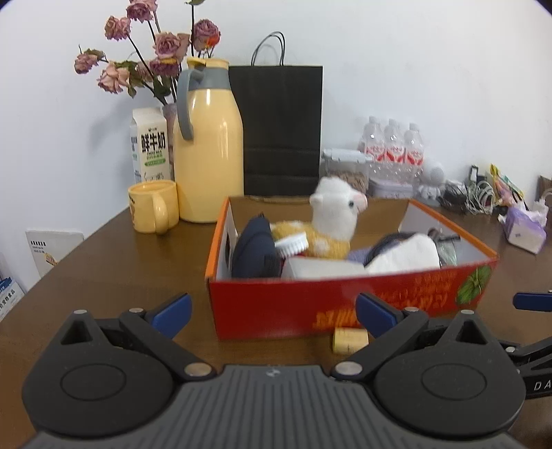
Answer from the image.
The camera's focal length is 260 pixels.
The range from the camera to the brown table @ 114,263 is 330 millimetres.
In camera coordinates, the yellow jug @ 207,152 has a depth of 427 millimetres.
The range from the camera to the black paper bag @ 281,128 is 547 millimetres.
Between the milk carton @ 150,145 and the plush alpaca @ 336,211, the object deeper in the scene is the milk carton.
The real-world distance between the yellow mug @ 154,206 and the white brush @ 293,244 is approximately 246 millimetres.
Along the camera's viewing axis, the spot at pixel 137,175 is 525 millimetres out.
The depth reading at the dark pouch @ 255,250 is 247 millimetres.
